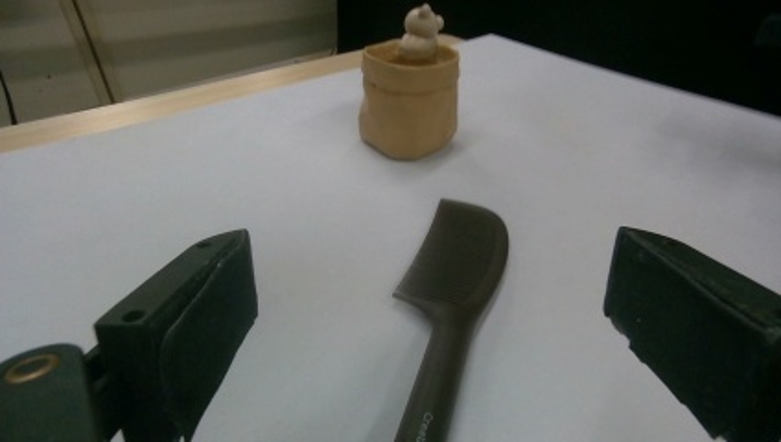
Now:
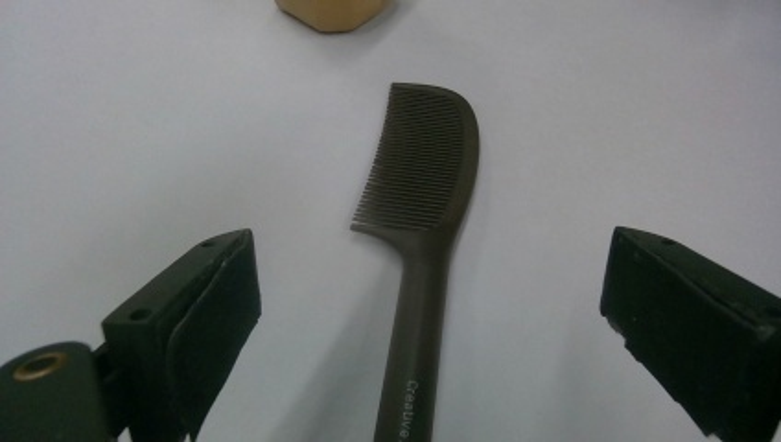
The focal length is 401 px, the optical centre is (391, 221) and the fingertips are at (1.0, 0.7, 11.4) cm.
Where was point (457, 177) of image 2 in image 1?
[486, 270]
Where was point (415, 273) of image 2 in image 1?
[441, 334]
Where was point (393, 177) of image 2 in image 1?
[432, 263]
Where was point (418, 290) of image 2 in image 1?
[443, 347]
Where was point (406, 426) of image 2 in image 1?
out of view
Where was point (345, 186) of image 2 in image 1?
[392, 266]
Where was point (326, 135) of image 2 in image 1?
[383, 228]
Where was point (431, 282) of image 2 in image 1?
[455, 343]
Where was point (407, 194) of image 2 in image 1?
[442, 276]
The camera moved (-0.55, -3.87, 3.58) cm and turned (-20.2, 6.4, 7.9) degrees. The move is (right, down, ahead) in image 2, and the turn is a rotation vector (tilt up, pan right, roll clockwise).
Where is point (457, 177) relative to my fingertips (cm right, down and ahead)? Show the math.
In image 1: (486, 270)
Lens distortion: small
With the camera's turn undone = (486, 270) rotated by (20.2, -6.4, -7.9) degrees = (437, 117)
Parallax in y = 117 - 177 = -60 px
Pixels from centre = 117 - 221 = -104 px
Depth = (focal length · move down - pixels from centre · move ahead) / parallax = (401 · (-3.87) - (-104) · 3.58) / (-60) = (-1551.87 - (-372.32)) / (-60) = -1179.55 / (-60) = 19.7 cm
Right of the camera = (x - centre x) · depth / focal length = (457 - 391) · 19.7 / 401 = 3.2 cm
Down from the camera = (y - centre y) · depth / focal length = (177 - 221) · 19.7 / 401 = -2.2 cm
From the fingertips = (right, down, depth) - fingertips = (3.2, -2.2, 19.7) - (1.0, 0.7, 11.4) = (2.2, -2.9, 8.3) cm
Would closing now pinch that exact spot? no
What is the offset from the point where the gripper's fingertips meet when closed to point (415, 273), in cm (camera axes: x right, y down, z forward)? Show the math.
In image 1: (441, 334)
Lens distortion: small
With the camera's turn undone = (441, 334) rotated by (20.2, -6.4, -7.9) degrees = (400, 185)
Parallax in y = 185 - 273 = -88 px
Pixels from centre = 185 - 221 = -36 px
Depth = (focal length · move down - pixels from centre · move ahead) / parallax = (401 · (-3.87) - (-36) · 3.58) / (-88) = (-1551.87 - (-128.88)) / (-88) = -1422.99 / (-88) = 16.2 cm
Right of the camera = (x - centre x) · depth / focal length = (415 - 391) · 16.2 / 401 = 1.0 cm
Down from the camera = (y - centre y) · depth / focal length = (273 - 221) · 16.2 / 401 = 2.1 cm
From the fingertips = (right, down, depth) - fingertips = (1.0, 2.1, 16.2) - (1.0, 0.7, 11.4) = (0.0, 1.4, 4.8) cm
Would closing now pinch that exact spot? no
